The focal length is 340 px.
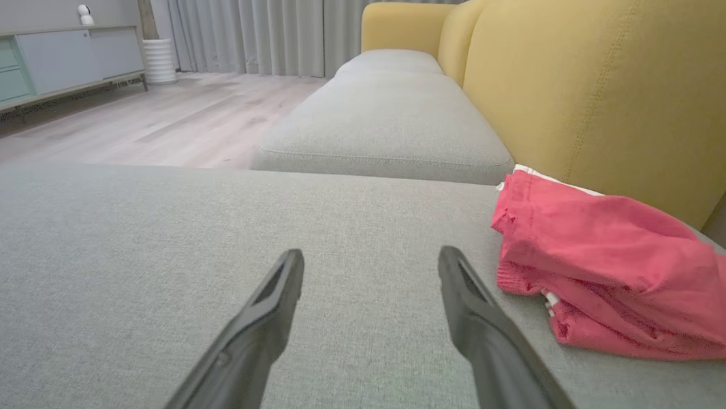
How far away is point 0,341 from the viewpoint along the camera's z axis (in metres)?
0.210

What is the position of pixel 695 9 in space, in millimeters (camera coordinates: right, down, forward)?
(450, -266, 444)

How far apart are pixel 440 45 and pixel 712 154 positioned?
2.296 metres

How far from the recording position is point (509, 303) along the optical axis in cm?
24.9

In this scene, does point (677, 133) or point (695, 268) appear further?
point (677, 133)

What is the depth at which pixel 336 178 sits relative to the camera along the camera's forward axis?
467 mm

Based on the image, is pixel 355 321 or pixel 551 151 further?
pixel 551 151

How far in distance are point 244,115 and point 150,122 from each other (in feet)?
1.817

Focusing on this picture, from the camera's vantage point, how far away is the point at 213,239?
0.308 m

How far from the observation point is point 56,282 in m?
0.257

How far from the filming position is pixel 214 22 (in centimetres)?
364.3

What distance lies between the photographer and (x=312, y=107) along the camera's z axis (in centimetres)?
90.6

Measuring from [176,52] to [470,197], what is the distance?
14.191 feet

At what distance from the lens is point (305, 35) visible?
3.639 m

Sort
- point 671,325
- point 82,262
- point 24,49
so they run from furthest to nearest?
point 24,49
point 82,262
point 671,325

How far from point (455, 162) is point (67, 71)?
2.661 m

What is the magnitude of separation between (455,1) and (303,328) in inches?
153.60

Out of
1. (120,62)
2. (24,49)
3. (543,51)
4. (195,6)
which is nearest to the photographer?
(543,51)

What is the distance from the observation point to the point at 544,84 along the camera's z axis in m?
0.663

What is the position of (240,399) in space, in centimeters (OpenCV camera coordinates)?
(-2.3, 3.7, 6.1)

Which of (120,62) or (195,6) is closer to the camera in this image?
(120,62)

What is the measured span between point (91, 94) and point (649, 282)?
3668 millimetres

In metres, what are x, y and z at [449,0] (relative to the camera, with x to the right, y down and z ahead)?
(0.843, -1.992, 3.402)
